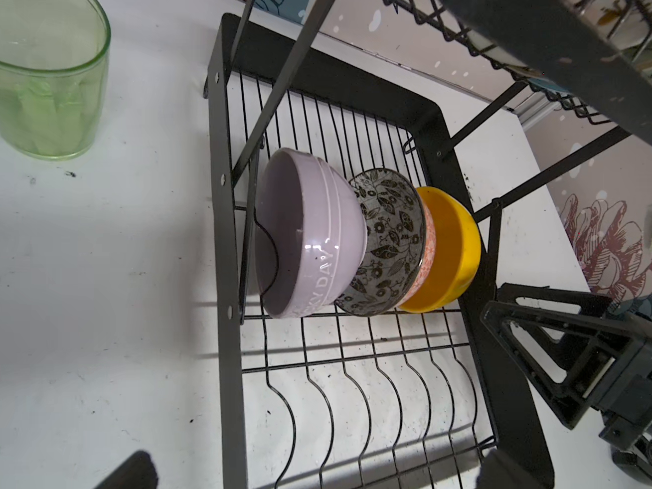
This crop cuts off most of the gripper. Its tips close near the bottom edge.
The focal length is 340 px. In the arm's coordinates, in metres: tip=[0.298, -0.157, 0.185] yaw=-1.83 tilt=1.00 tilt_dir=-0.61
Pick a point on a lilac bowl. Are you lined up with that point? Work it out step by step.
Lilac bowl: at (312, 227)
Going straight down, the gripper lands at: (190, 454)
Error right in the image ≈ 0.028 m
Error up in the image ≈ 0.113 m
Image right, in the arm's axes = (cos(yaw), sin(yaw)) = (cos(-1.83), sin(-1.83)) = (-0.256, -0.967)
Image up, in the arm's axes = (-sin(yaw), cos(yaw)) = (0.967, -0.256)
Move = error right × image right + error up × image up = 0.028 × (-0.256, -0.967) + 0.113 × (0.967, -0.256) = (0.102, -0.056) m
Target = tip + move = (0.298, -0.157) + (0.102, -0.056) = (0.400, -0.213) m
Distance to move = √(0.102² + (-0.056)²) = 0.116 m
Lined up (within 0.02 m)? 0.116 ≥ 0.02, so no
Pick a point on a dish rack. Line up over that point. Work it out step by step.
Dish rack: at (368, 409)
Going straight down, the gripper lands at: (190, 454)
Error right in the image ≈ 0.143 m
Error up in the image ≈ 0.031 m
Image right, in the arm's axes = (cos(yaw), sin(yaw)) = (cos(-1.83), sin(-1.83)) = (-0.256, -0.967)
Image up, in the arm's axes = (-sin(yaw), cos(yaw)) = (0.967, -0.256)
Move = error right × image right + error up × image up = 0.143 × (-0.256, -0.967) + 0.031 × (0.967, -0.256) = (-0.007, -0.146) m
Target = tip + move = (0.298, -0.157) + (-0.007, -0.146) = (0.291, -0.303) m
Distance to move = √((-0.007)² + (-0.146)²) = 0.146 m
Lined up to begin with (within 0.02 m)? 0.146 ≥ 0.02, so no
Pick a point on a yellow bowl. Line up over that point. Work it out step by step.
Yellow bowl: at (454, 266)
Going straight down, the gripper lands at: (190, 454)
Error right in the image ≈ 0.170 m
Error up in the image ≈ 0.129 m
Image right, in the arm's axes = (cos(yaw), sin(yaw)) = (cos(-1.83), sin(-1.83)) = (-0.256, -0.967)
Image up, in the arm's axes = (-sin(yaw), cos(yaw)) = (0.967, -0.256)
Move = error right × image right + error up × image up = 0.170 × (-0.256, -0.967) + 0.129 × (0.967, -0.256) = (0.081, -0.197) m
Target = tip + move = (0.298, -0.157) + (0.081, -0.197) = (0.379, -0.354) m
Distance to move = √(0.081² + (-0.197)²) = 0.213 m
Lined up to begin with (within 0.02 m)? 0.213 ≥ 0.02, so no
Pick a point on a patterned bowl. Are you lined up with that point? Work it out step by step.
Patterned bowl: at (392, 206)
Going straight down, the gripper lands at: (190, 454)
Error right in the image ≈ 0.136 m
Error up in the image ≈ 0.191 m
Image right, in the arm's axes = (cos(yaw), sin(yaw)) = (cos(-1.83), sin(-1.83)) = (-0.256, -0.967)
Image up, in the arm's axes = (-sin(yaw), cos(yaw)) = (0.967, -0.256)
Move = error right × image right + error up × image up = 0.136 × (-0.256, -0.967) + 0.191 × (0.967, -0.256) = (0.150, -0.180) m
Target = tip + move = (0.298, -0.157) + (0.150, -0.180) = (0.448, -0.337) m
Distance to move = √(0.150² + (-0.180)²) = 0.234 m
Lined up (within 0.02 m)? 0.234 ≥ 0.02, so no
